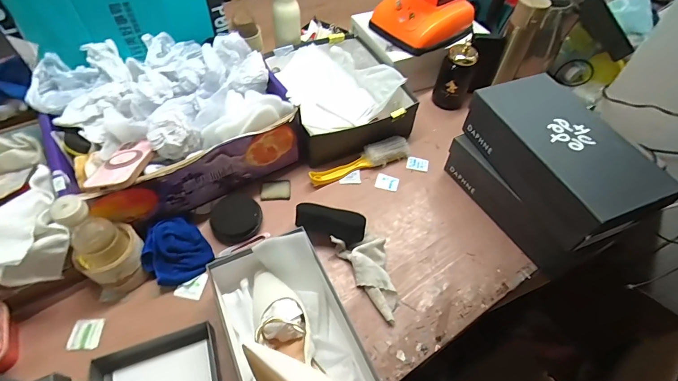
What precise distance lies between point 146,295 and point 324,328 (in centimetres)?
30.4

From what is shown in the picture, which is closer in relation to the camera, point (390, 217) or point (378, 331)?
point (378, 331)

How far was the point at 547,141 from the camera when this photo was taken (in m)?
0.562

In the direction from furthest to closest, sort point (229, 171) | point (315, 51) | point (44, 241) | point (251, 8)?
1. point (251, 8)
2. point (315, 51)
3. point (229, 171)
4. point (44, 241)

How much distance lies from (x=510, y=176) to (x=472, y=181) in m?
0.093

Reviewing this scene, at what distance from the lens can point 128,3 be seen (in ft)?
2.066

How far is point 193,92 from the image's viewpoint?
634 millimetres

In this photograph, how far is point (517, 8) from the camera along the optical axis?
0.769 metres

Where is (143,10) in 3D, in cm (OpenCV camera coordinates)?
(-35.7, -32.9, 64.6)

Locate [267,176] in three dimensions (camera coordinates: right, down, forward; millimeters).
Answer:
(-147, -29, 731)

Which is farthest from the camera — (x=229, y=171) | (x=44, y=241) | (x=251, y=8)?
(x=251, y=8)

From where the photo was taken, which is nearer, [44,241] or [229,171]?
[44,241]

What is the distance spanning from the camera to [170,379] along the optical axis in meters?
0.515

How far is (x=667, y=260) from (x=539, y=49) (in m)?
0.582

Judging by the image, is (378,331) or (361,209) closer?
(378,331)

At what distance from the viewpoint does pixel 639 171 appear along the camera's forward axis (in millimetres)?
579

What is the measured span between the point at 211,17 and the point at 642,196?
34.75 inches

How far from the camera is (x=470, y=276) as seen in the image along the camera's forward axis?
61.5 centimetres

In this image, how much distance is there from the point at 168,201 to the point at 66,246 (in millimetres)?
158

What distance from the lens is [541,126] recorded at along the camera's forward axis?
0.573 metres

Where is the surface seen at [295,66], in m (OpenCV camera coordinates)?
(-0.107, -0.307, 0.872)

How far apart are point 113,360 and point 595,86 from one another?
3.707 feet

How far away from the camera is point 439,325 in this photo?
570 millimetres
